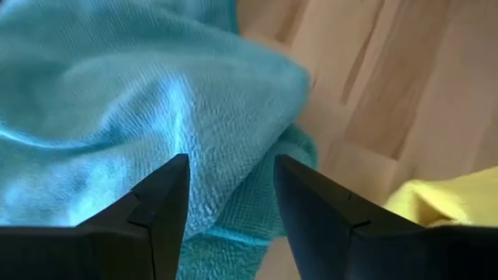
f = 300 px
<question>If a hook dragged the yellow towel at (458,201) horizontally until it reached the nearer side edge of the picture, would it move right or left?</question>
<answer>right</answer>
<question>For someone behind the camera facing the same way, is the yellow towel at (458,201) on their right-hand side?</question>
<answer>yes</answer>
